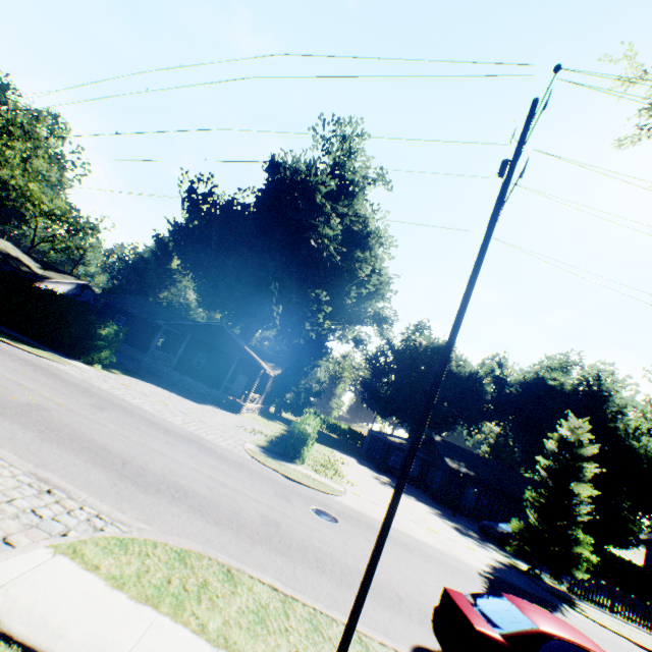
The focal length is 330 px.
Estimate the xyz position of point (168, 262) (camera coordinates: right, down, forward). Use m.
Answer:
(-24.73, -10.00, 51.22)

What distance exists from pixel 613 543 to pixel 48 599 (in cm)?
7864

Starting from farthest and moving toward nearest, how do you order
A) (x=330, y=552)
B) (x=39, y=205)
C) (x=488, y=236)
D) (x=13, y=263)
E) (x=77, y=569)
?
(x=39, y=205) > (x=13, y=263) > (x=330, y=552) > (x=488, y=236) > (x=77, y=569)

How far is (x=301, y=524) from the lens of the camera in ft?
33.6

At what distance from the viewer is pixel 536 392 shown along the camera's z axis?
41.8 m

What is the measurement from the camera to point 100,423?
11.1m

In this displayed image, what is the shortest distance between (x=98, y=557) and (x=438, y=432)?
64017 mm

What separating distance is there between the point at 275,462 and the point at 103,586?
12.5m

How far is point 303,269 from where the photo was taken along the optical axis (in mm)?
35250

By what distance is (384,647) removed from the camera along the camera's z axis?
5.95 meters

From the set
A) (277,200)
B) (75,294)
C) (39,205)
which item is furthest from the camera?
(39,205)

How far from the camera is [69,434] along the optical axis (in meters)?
9.12

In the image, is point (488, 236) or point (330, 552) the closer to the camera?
point (488, 236)

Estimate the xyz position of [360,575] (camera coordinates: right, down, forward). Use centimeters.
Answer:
(90, 658, 861)

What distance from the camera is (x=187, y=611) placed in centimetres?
475

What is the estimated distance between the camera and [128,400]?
1583 centimetres

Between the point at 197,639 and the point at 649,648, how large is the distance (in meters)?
19.9

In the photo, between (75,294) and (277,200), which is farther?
(75,294)

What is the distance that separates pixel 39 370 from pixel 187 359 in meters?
20.4

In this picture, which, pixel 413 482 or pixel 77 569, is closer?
pixel 77 569

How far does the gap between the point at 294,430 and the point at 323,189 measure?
2160cm

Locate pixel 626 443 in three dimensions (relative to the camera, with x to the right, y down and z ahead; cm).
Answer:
(3164, 1241, 3438)

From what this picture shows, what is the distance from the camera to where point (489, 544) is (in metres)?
21.0
